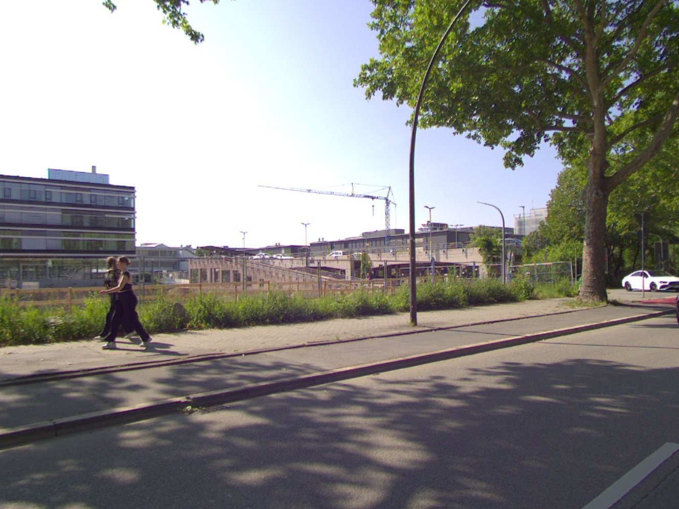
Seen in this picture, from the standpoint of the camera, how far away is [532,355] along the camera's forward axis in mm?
9677

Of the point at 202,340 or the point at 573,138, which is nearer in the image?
the point at 202,340

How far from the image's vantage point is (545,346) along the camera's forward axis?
36.1ft

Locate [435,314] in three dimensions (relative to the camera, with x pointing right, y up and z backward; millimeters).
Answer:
(3051, -1868, -16533)

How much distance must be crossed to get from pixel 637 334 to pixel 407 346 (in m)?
6.47

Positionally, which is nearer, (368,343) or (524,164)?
(368,343)

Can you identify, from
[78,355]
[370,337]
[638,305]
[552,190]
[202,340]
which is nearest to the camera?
[78,355]

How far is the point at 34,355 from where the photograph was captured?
825 cm

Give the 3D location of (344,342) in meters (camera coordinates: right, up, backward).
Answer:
(0.09, -1.75, -10.43)

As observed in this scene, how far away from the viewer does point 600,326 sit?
15.0m

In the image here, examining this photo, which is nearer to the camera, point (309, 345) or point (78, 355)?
point (78, 355)

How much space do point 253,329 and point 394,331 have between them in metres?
3.45

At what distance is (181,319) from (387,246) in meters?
43.8

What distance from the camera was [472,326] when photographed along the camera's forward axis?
13.5 meters

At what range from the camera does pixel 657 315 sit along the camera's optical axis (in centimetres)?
1857

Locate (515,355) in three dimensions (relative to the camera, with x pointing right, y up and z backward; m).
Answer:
(3.25, -1.81, -9.67)

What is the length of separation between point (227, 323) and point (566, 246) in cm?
4159

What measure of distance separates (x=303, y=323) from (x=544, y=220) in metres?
48.4

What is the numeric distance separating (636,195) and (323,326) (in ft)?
134

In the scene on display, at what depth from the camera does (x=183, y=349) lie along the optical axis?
29.3ft

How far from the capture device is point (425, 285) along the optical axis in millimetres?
20242

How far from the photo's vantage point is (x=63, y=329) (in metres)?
10.3

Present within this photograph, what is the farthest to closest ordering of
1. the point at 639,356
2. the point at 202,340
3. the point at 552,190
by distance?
the point at 552,190 → the point at 202,340 → the point at 639,356
